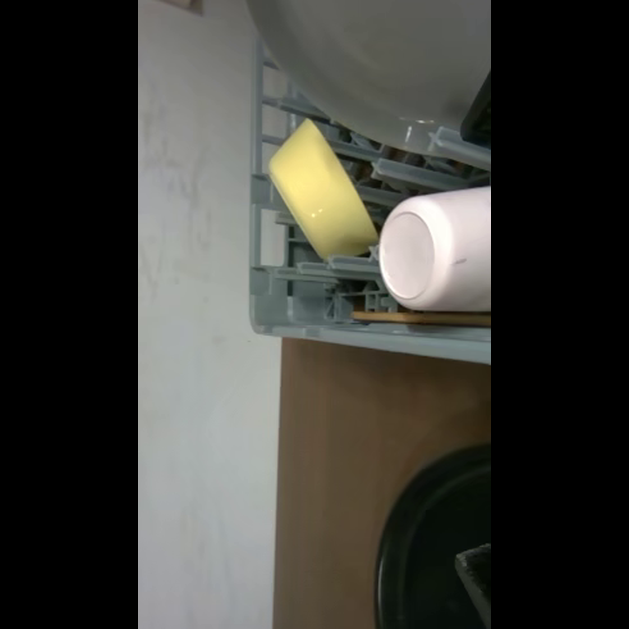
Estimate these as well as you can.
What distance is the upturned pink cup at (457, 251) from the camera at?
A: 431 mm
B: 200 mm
B
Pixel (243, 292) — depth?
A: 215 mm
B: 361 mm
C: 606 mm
C
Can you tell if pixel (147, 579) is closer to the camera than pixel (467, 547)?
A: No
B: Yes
A
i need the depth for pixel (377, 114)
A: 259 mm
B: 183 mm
A
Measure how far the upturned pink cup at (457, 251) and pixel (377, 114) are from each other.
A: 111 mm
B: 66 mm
A
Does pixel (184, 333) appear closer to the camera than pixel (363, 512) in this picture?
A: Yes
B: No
B
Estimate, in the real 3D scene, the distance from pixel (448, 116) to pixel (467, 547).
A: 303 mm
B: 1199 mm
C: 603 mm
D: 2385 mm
A
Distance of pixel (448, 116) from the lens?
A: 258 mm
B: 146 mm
A
